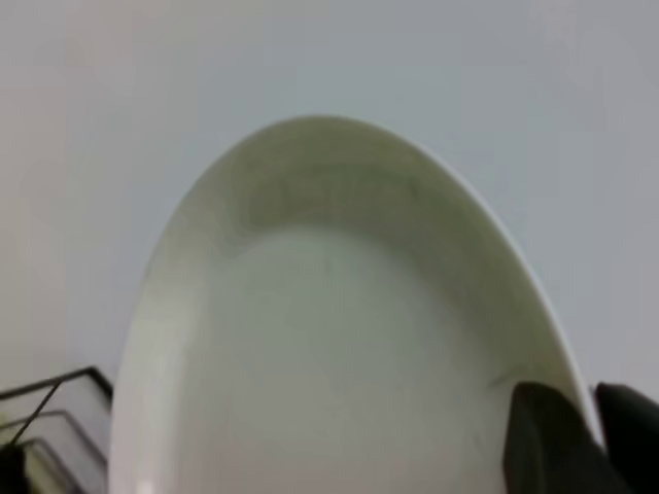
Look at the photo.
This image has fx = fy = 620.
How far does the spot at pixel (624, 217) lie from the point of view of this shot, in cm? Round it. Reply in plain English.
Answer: From the lens, the spot at pixel (624, 217) is about 39 cm away.
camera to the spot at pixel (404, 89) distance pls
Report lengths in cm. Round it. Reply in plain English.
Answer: The estimated depth of the spot at pixel (404, 89) from the camera is 44 cm.
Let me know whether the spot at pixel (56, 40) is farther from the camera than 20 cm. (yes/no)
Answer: yes
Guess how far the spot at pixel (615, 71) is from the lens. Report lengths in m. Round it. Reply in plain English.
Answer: Seen from the camera, the spot at pixel (615, 71) lies at a depth of 0.39 m.
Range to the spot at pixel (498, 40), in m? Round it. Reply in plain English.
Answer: The spot at pixel (498, 40) has a depth from the camera of 0.41 m.
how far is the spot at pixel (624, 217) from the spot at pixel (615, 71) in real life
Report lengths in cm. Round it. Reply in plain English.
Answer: A straight line from the spot at pixel (615, 71) to the spot at pixel (624, 217) would be 9 cm long.
